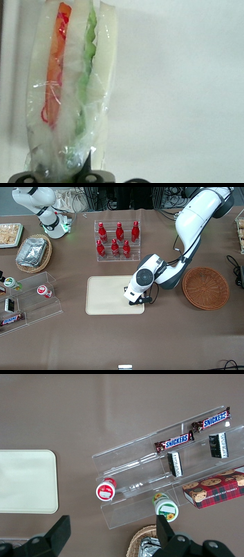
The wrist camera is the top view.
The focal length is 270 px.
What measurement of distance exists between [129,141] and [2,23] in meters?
0.166

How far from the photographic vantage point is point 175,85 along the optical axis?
26.1cm

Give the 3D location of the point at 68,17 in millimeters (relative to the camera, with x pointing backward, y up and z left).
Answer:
(-159, 45, 33)

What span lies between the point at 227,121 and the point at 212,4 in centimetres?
12.2

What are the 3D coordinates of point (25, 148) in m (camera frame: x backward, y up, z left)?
(-0.265, -0.057, 0.097)

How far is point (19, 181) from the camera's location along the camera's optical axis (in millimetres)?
116

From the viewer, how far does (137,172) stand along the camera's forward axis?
0.299 metres

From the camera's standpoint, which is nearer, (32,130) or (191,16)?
(32,130)

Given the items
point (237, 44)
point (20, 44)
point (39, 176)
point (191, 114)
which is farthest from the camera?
point (191, 114)

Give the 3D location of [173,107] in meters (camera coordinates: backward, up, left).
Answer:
(-0.271, -0.016, -0.050)

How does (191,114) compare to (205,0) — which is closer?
(205,0)

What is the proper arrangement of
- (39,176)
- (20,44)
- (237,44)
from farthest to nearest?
1. (237,44)
2. (20,44)
3. (39,176)

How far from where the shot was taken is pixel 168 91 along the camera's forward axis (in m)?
0.263

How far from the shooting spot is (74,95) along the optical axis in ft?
0.455

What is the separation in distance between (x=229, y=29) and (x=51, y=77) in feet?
0.577

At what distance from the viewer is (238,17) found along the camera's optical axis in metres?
0.241

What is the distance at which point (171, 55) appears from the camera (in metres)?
0.247

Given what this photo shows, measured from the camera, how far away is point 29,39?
0.222 meters

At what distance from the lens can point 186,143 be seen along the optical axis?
291 millimetres

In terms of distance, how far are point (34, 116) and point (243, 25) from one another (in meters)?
0.202

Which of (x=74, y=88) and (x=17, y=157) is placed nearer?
(x=74, y=88)

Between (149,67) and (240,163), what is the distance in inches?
6.23
